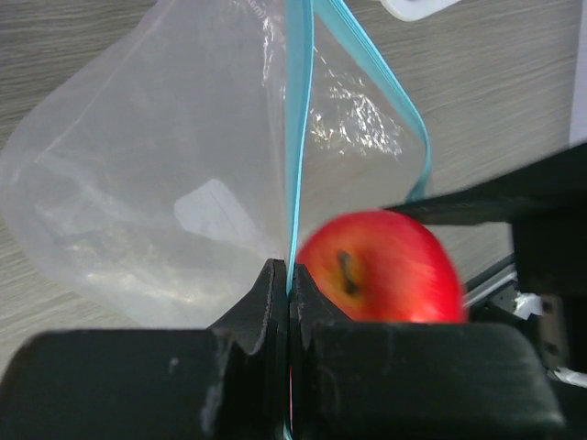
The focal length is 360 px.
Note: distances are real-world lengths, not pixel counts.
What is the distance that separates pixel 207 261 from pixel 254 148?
0.383 ft

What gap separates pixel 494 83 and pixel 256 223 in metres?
0.391

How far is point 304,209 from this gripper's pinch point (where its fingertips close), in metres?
0.242

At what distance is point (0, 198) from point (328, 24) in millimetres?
315

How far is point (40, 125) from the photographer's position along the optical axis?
254mm

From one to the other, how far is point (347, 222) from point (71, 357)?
13.6 centimetres

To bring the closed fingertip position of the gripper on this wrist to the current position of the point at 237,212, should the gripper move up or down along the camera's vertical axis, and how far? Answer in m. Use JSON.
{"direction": "up", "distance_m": 0.028}

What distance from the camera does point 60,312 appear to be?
0.290m

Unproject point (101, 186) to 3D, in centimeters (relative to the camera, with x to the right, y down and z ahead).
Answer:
(-15.4, -2.8, 28.5)

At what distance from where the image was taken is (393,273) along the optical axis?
142 millimetres

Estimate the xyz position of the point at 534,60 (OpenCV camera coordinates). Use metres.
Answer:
(0.352, -0.238, 0.523)

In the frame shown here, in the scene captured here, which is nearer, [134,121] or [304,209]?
[134,121]

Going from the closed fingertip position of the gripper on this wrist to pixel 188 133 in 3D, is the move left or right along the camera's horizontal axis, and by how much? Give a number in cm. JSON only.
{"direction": "left", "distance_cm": 8.7}

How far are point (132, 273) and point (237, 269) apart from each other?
0.097 meters

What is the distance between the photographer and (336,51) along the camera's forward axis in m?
0.361

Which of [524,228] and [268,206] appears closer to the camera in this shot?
[524,228]

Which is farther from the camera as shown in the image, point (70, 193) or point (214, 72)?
point (214, 72)

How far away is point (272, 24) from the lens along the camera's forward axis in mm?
321

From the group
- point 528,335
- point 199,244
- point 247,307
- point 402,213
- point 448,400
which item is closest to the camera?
point 448,400

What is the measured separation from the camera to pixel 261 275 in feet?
0.407

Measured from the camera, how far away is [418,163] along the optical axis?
46.4 cm

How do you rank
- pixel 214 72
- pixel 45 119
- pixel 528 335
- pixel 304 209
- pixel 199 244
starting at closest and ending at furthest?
1. pixel 45 119
2. pixel 214 72
3. pixel 199 244
4. pixel 304 209
5. pixel 528 335

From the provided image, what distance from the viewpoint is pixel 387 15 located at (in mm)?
377

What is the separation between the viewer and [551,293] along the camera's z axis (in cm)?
16.5

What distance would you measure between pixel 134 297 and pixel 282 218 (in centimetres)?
15.9

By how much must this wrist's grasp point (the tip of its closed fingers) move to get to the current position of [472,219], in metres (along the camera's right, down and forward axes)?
(0.092, -0.019, 0.029)

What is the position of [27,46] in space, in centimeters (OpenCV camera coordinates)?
(-18.0, -11.8, 24.0)
